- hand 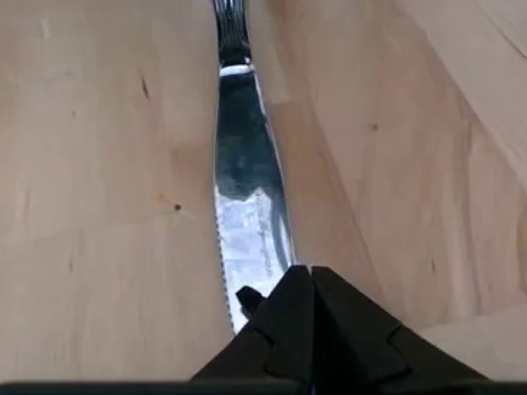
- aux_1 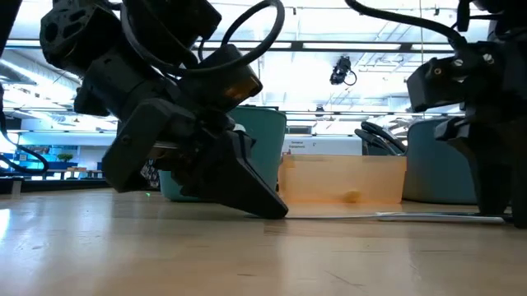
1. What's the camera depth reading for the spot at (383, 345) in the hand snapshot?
I'd estimate 6.6 centimeters.
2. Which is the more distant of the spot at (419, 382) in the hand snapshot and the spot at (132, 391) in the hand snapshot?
The spot at (419, 382) in the hand snapshot is farther.
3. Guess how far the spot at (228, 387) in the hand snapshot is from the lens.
The depth is 3.5 centimeters.
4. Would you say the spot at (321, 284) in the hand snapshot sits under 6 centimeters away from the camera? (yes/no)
no
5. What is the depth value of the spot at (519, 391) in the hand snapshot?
Somewhere near 3.4 centimeters.
